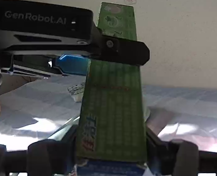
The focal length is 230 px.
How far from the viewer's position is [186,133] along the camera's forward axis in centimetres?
34.0

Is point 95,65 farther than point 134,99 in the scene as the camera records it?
Yes

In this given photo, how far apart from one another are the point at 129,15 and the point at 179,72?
34.3cm

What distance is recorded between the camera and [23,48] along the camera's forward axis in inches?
5.07

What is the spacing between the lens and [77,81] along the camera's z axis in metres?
0.68

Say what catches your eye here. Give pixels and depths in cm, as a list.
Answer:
- carton (113, 99): 12.8 cm

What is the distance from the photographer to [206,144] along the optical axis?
303mm

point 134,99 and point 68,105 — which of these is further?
point 68,105

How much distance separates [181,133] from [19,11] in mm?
306

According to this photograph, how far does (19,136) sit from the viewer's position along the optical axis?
434 mm

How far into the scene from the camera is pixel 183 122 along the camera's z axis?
0.37m

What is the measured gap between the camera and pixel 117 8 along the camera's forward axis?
0.21 metres

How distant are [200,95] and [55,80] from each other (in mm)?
462

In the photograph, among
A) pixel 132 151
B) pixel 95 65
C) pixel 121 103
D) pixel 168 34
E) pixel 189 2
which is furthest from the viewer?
pixel 168 34

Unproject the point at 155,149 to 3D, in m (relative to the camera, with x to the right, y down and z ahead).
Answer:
(0.021, 0.028, 0.101)

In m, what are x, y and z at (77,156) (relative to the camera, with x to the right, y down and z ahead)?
(-0.014, 0.031, 0.102)

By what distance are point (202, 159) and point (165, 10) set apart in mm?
442

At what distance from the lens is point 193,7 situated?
1.411 feet
